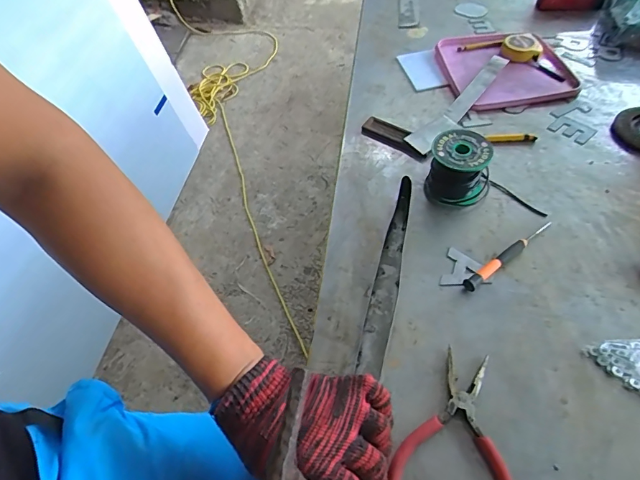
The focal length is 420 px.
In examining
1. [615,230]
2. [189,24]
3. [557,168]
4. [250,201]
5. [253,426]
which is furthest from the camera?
[189,24]

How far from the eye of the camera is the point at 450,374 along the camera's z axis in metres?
0.408

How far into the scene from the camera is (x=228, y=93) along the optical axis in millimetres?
2017

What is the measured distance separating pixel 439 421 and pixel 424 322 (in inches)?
3.95

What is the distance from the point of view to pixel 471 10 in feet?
2.828

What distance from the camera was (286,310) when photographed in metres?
1.317

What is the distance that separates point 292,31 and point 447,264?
83.35 inches

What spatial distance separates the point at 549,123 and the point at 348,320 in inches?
17.57

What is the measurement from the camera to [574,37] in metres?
0.790

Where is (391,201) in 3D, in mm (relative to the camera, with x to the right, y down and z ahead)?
(94, -50, 557)

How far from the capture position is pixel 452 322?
44.4 centimetres

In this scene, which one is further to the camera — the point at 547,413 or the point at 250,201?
the point at 250,201

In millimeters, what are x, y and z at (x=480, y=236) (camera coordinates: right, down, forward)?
(191, -4, 505)

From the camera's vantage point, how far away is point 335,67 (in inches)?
82.69

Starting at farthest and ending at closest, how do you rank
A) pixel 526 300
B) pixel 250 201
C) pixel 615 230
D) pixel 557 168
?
pixel 250 201, pixel 557 168, pixel 615 230, pixel 526 300

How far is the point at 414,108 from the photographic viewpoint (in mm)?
665

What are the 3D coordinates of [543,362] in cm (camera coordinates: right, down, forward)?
(21.7, 11.9, 41.2)

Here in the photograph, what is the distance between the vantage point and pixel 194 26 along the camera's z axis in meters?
2.332

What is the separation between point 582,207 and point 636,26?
42.0 cm

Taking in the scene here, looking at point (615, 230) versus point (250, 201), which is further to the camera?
point (250, 201)

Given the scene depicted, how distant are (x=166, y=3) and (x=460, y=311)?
8.317ft

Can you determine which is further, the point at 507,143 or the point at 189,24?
the point at 189,24

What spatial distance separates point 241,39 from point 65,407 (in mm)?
2276
